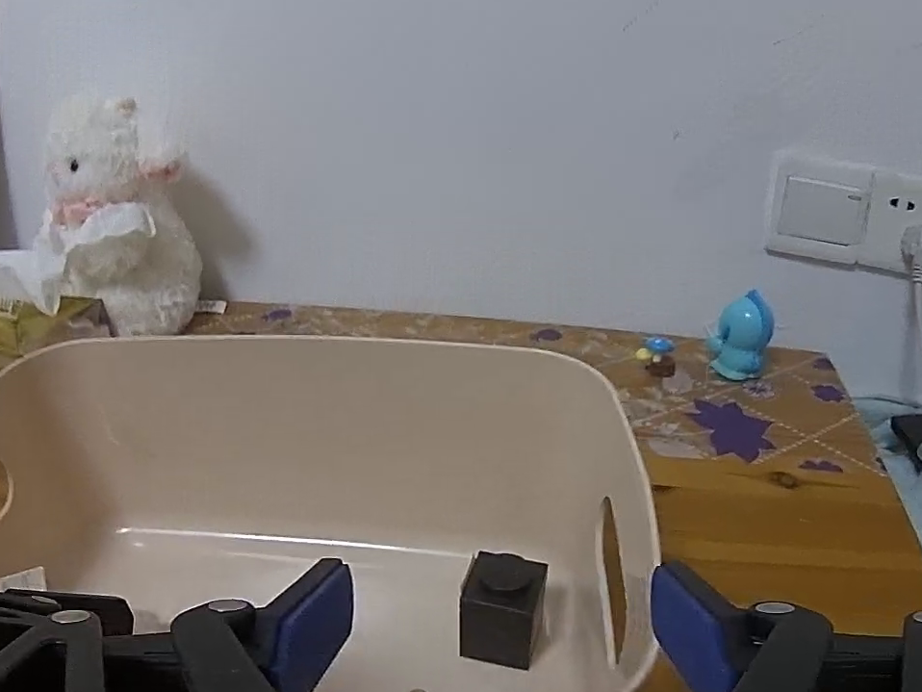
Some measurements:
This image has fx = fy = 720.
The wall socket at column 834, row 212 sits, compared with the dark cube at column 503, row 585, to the right in the photo.
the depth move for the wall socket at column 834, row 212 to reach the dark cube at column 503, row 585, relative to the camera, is closer
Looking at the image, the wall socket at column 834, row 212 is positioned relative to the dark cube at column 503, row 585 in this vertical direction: up.
